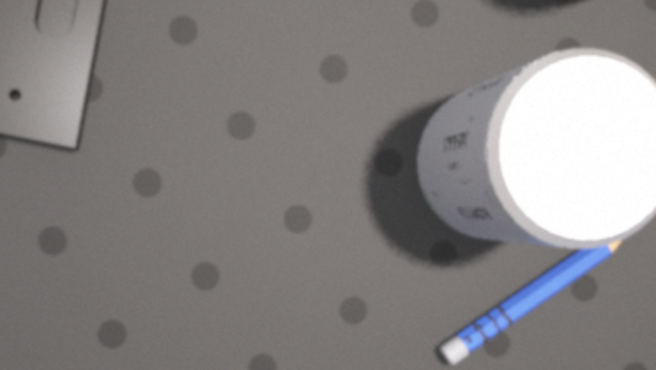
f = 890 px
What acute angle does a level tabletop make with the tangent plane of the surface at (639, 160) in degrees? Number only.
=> 0
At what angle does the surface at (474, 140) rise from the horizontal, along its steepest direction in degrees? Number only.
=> 90
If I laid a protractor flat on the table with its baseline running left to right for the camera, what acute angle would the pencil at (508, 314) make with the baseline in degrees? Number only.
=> 34
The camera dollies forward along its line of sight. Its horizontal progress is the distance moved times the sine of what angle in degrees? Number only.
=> 9
